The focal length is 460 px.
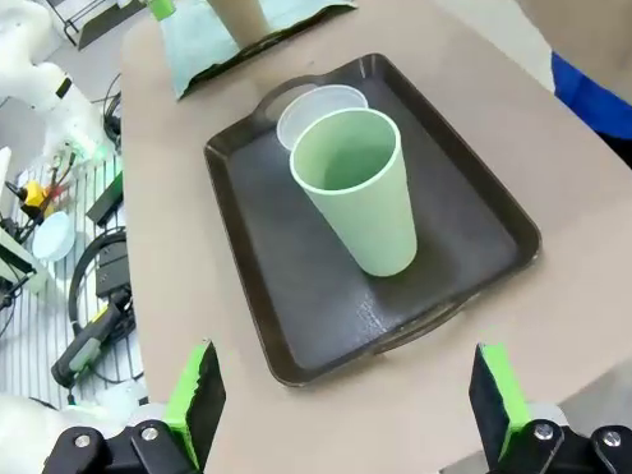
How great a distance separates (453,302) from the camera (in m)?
0.419

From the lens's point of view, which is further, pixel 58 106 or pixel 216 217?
pixel 58 106

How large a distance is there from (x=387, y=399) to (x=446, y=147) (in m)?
0.285

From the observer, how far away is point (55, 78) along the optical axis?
90.9cm

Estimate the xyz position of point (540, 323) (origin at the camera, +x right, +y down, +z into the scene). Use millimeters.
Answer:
(204, 81, 385)

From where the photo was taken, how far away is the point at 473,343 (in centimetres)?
40.0

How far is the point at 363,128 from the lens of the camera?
0.379 m

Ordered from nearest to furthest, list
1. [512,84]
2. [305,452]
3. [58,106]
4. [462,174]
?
[305,452], [462,174], [512,84], [58,106]

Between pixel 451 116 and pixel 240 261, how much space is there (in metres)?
0.309

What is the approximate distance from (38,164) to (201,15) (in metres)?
0.648

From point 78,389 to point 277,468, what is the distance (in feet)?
1.599

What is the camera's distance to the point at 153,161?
2.325 feet

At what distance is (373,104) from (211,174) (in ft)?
0.765

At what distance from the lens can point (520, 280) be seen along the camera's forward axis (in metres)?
0.413

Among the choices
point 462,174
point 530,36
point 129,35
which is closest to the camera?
point 462,174

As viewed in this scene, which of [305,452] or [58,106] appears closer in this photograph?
[305,452]

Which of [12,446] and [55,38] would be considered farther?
[55,38]

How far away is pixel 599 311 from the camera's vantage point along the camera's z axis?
0.367m

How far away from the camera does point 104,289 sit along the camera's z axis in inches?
31.11

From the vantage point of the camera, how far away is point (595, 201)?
1.383ft

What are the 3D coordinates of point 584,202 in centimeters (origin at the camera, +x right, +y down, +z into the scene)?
(27.8, -3.5, 42.6)

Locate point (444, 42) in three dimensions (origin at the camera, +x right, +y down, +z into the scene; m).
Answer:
(0.188, -0.286, 0.626)

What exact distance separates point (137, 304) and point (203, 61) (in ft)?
1.529
